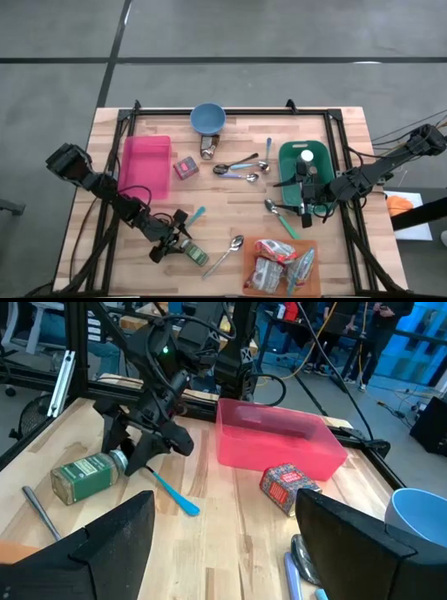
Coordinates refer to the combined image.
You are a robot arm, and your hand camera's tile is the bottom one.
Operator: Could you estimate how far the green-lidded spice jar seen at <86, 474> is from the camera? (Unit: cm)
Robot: 38.9
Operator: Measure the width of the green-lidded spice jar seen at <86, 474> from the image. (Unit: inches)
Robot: 2.2
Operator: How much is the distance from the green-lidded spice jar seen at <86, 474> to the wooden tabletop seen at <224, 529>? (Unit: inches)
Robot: 8.3
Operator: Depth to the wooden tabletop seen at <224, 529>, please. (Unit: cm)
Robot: 41.7
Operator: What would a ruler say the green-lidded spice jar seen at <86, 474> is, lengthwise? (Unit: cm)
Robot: 10.6
